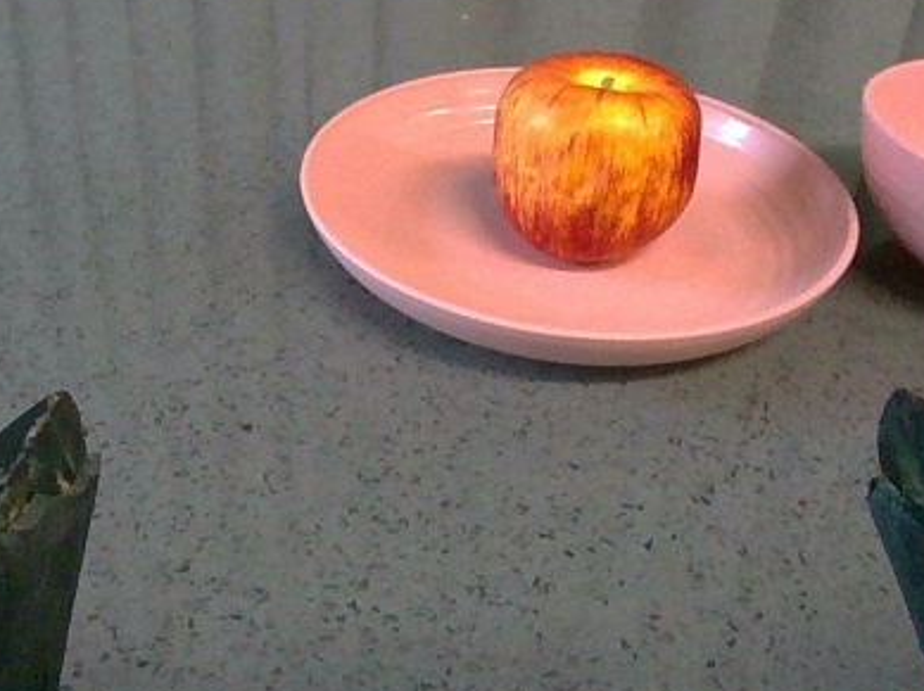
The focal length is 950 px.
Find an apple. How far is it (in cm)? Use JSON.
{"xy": [597, 155], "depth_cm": 29.1}
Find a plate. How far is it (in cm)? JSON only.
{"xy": [404, 219], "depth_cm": 35.5}
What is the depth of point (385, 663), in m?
0.20
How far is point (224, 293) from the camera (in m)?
0.32
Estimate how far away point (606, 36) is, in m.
0.56
